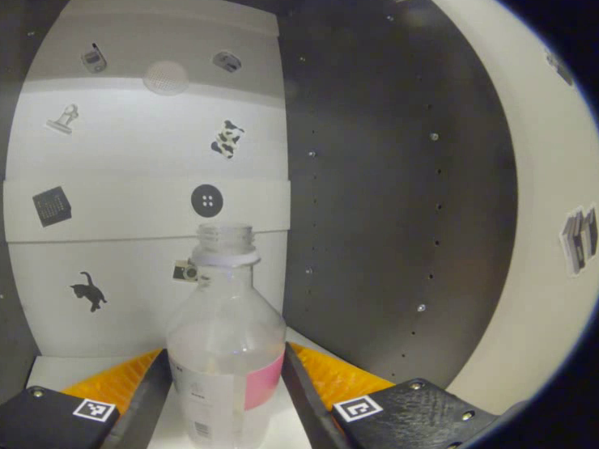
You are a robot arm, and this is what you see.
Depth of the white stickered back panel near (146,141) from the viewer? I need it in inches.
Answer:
Around 9.6 in
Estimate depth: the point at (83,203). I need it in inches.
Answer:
Around 8.0 in
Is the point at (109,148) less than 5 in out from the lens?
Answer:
No
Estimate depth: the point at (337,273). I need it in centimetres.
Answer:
Around 29.7 cm
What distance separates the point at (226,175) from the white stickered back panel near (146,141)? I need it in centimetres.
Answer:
Around 11.0 cm
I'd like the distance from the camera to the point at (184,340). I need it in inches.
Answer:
Around 4.1 in
